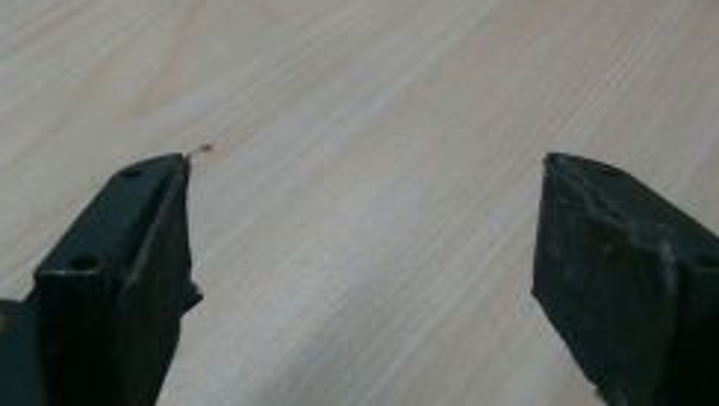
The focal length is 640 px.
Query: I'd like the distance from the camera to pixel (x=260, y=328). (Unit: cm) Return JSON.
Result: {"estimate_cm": 14.7}
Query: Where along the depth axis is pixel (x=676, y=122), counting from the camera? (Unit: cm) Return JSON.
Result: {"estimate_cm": 19.8}
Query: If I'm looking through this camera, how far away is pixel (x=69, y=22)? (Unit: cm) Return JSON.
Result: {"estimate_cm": 20.0}
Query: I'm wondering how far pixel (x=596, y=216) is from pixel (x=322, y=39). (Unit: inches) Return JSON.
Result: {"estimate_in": 5.5}
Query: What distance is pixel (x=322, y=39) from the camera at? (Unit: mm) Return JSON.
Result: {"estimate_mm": 205}
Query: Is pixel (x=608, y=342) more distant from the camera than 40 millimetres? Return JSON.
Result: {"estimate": true}
